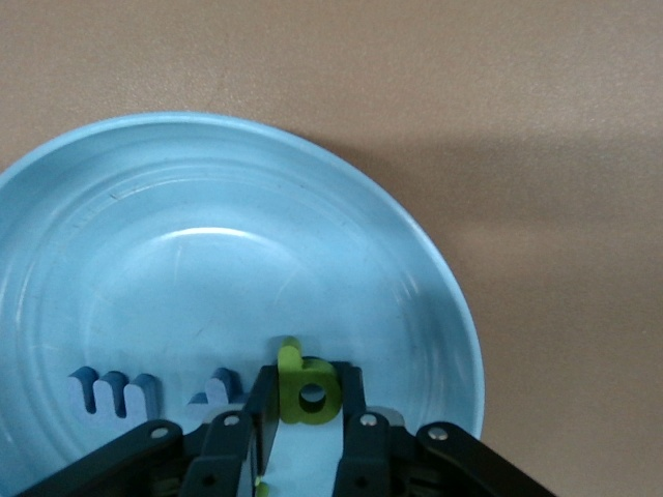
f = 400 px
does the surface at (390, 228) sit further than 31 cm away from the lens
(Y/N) N.
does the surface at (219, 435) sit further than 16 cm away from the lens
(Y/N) N.
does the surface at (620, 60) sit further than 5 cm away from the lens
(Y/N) Y.
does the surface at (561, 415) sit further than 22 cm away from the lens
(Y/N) N.
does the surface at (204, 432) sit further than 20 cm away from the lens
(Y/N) N.
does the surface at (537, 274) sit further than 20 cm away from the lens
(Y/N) N.
